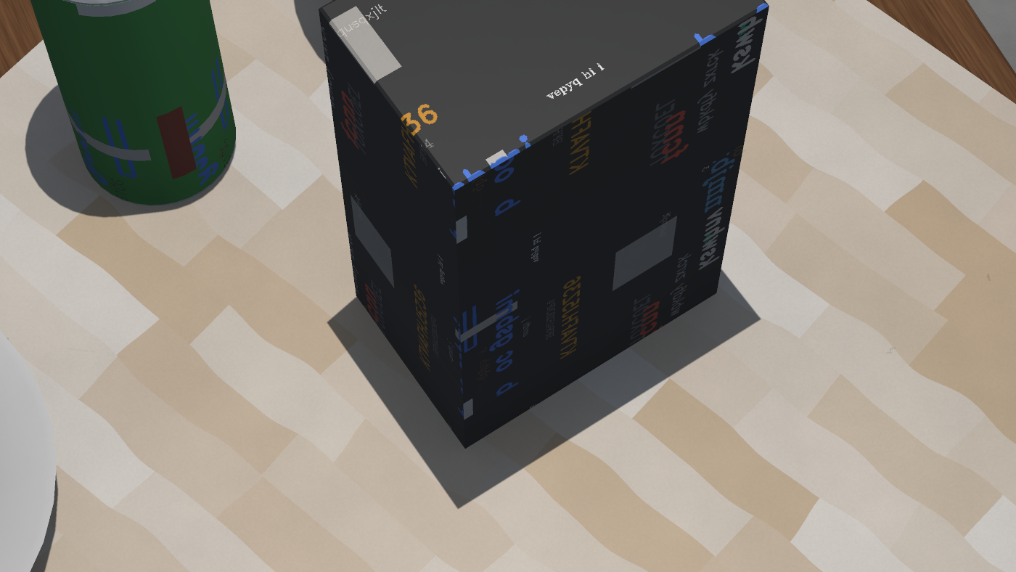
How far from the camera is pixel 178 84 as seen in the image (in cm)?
74.5

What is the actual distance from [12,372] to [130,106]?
0.311ft

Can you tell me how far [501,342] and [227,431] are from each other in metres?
0.111

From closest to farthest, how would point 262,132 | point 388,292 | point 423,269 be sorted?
point 423,269 → point 388,292 → point 262,132

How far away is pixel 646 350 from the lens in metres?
0.787

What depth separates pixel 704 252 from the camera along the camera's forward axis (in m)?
0.757

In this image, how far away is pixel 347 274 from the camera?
0.799m

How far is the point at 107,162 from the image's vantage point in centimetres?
78.3

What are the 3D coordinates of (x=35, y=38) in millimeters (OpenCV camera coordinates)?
(-166, -87, 840)

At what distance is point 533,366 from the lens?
748mm

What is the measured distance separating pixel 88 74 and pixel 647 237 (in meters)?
0.178

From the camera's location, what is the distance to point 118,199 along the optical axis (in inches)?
31.93

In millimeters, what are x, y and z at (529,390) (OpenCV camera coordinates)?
(7, 33, 762)

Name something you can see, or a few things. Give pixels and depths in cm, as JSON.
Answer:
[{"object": "box", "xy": [535, 180], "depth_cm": 63.6}]

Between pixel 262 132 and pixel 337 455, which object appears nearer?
pixel 337 455

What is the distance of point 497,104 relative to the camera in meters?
0.621

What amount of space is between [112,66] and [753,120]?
228mm

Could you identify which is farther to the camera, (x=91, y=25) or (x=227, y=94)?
(x=227, y=94)
